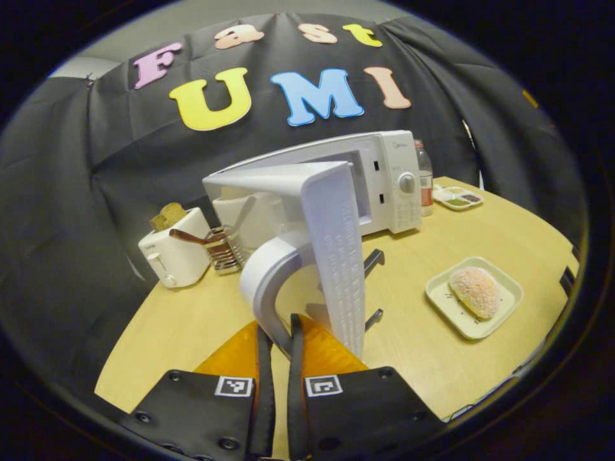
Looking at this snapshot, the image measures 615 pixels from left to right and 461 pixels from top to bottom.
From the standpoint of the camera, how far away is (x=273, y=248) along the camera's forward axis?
116 mm

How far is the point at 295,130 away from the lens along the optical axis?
77.3 centimetres

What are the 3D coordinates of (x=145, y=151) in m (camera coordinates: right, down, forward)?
(-0.657, -0.387, 0.590)

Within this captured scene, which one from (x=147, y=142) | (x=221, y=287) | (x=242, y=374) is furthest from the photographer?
(x=147, y=142)

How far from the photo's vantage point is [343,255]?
0.401ft

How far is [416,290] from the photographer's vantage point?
30.3cm

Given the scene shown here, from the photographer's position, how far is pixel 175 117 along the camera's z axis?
23.23 inches

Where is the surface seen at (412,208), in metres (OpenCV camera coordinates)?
(0.243, -0.058, 0.425)

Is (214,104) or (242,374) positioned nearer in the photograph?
(242,374)

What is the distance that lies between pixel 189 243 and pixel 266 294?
0.46m

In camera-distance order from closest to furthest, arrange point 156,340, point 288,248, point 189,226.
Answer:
point 288,248 < point 156,340 < point 189,226

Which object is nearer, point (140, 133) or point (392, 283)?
point (392, 283)

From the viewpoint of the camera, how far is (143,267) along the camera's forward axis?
28.37 inches

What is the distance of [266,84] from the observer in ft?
2.12

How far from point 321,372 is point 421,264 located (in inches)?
13.99

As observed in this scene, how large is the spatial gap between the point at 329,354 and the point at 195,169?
849 mm

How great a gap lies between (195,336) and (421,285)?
1.385 feet

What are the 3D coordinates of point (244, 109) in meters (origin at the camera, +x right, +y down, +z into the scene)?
(-0.240, -0.572, 0.678)

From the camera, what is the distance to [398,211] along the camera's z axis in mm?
421

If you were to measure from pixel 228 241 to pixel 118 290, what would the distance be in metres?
0.66

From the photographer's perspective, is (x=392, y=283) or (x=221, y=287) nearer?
(x=392, y=283)

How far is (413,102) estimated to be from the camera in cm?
76.0

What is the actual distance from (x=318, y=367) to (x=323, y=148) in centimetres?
39.1
